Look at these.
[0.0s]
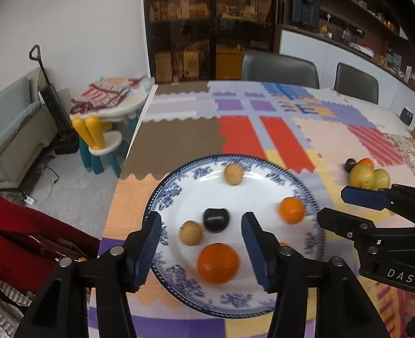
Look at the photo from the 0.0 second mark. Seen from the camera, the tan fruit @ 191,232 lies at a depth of 0.179 m.
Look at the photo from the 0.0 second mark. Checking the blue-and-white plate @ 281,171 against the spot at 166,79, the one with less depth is the blue-and-white plate @ 281,171.
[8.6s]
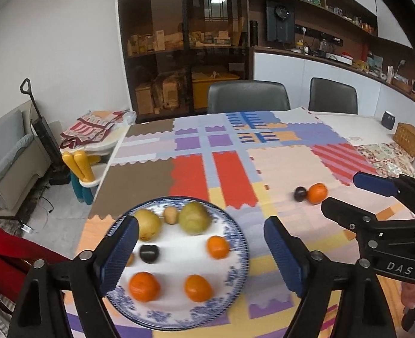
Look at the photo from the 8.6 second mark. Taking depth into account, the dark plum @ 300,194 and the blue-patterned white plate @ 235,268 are 0.179 m apart.
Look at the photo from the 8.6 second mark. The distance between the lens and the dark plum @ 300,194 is 0.303 m.
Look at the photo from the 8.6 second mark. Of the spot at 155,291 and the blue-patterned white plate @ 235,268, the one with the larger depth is the blue-patterned white plate @ 235,268.
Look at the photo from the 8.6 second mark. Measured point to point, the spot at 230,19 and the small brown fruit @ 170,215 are 1.453 m apart.
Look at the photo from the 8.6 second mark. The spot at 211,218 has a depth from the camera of 0.286 m.
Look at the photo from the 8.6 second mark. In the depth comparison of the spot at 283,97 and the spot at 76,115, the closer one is the spot at 283,97.
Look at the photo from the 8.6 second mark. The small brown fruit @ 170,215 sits 0.276 m from the camera.
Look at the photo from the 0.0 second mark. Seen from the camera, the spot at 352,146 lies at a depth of 0.336 m.
